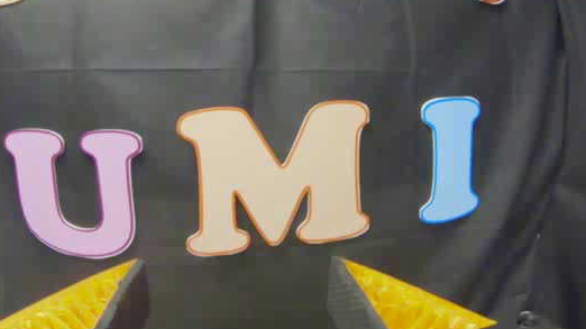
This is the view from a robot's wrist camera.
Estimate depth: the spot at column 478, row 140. Approx. 79.6 cm
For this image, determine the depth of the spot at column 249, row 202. Approx. 67.6 cm
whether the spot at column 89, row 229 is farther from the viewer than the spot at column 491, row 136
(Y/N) N
